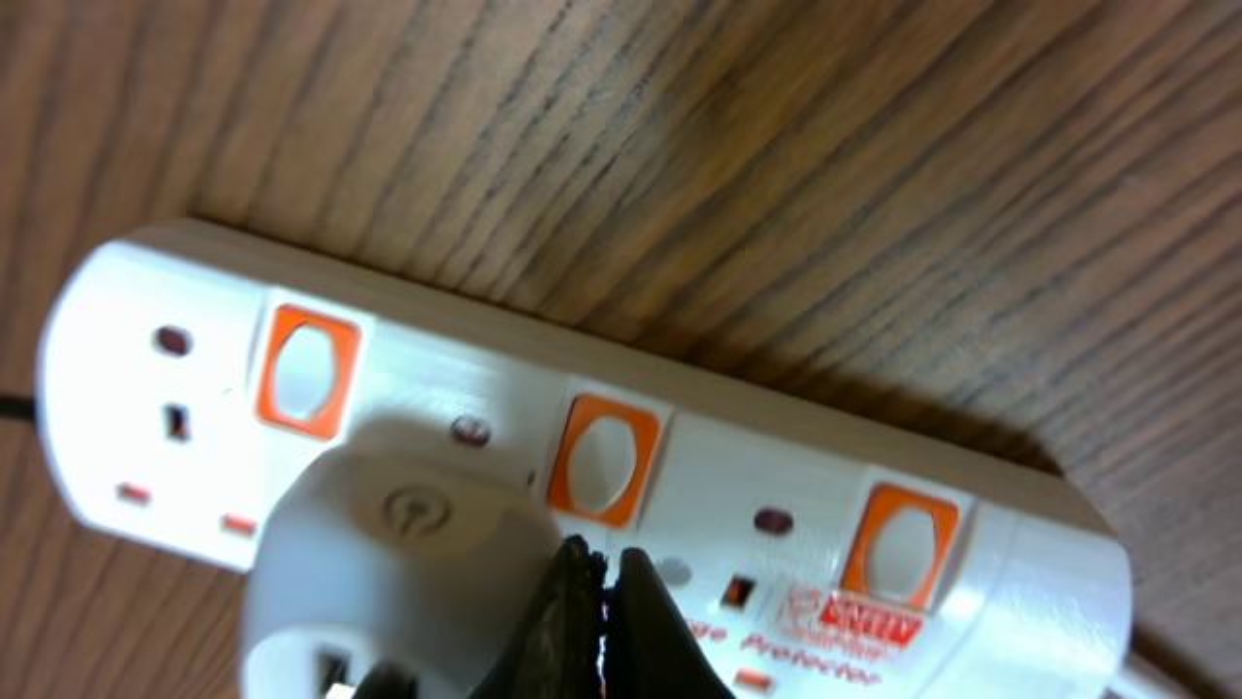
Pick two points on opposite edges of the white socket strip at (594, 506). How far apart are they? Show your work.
Real size: about 20.0 cm
Opposite edges: (43, 343), (1119, 662)
Apparent size = sqrt((1119 - 43)^2 + (662 - 343)^2) = 1122 px
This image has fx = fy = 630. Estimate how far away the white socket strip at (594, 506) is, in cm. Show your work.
Depth = focal length * real size / apparent size = 630 * 20.0 / 1122 = 11.2 cm
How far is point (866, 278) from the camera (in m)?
0.11
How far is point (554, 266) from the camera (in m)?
0.12
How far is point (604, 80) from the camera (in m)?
0.10
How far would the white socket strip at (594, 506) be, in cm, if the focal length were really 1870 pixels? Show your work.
Depth = focal length * real size / apparent size = 1870 * 20.0 / 1122 = 33.3 cm
